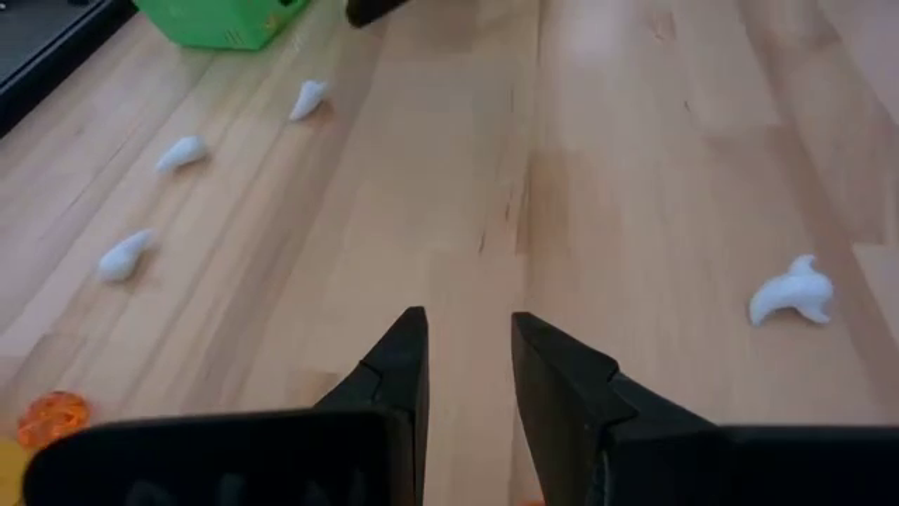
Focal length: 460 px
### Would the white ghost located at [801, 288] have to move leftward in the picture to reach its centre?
yes

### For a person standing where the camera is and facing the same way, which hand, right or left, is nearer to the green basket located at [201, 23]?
left

